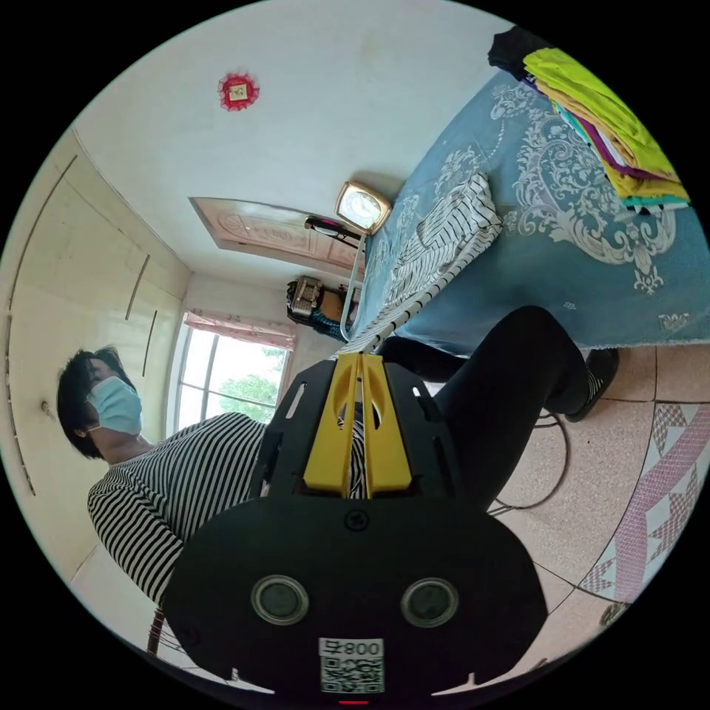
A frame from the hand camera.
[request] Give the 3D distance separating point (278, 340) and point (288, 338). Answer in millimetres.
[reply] approximately 267mm
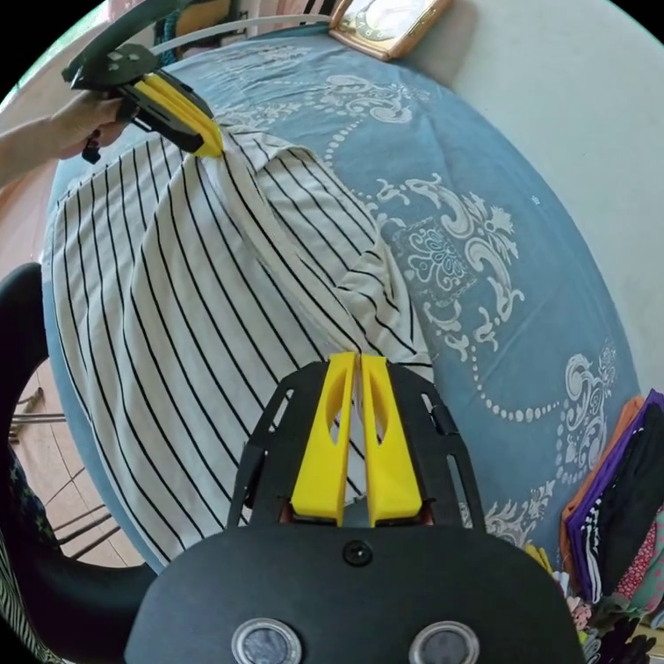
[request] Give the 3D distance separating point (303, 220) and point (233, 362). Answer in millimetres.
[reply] approximately 258mm
